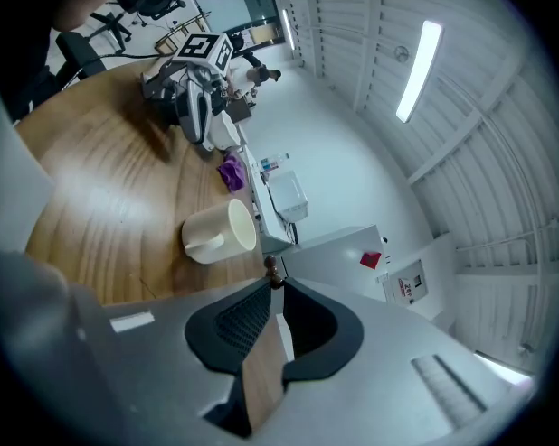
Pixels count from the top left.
Which is farther from the spot the photo was taken from, the thin spoon near x=272, y=274 or the spot at pixel x=273, y=97? Tell me briefly.
Answer:
The more distant is the spot at pixel x=273, y=97.
Which is farther from the spot the photo was taken from, the spot at pixel x=346, y=253 or the spot at pixel x=260, y=122? Tell me briefly.
Answer:
The more distant is the spot at pixel x=260, y=122.
Which is farther from the spot the photo was taken from, the spot at pixel x=371, y=246 or the spot at pixel x=389, y=233? Tell me briefly.
Answer:
The more distant is the spot at pixel x=389, y=233.
